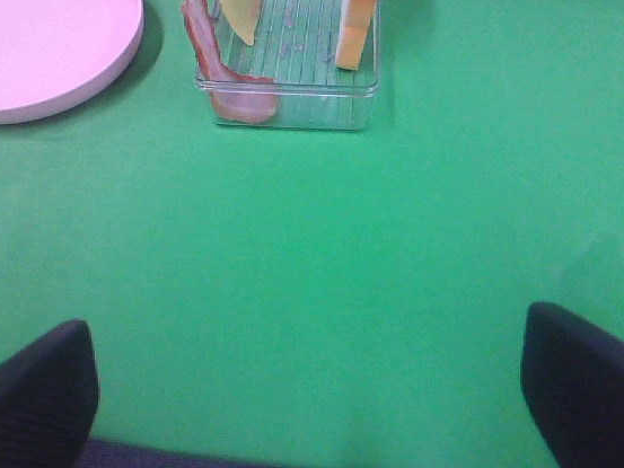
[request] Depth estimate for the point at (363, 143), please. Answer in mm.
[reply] 427 mm.
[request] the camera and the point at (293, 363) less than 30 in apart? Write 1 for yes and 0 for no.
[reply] 1
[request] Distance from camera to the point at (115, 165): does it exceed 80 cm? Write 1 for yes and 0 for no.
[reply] 0
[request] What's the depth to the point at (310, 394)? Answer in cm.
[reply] Its depth is about 33.0 cm.
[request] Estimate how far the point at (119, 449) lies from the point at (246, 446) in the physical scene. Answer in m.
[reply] It's about 0.070 m.
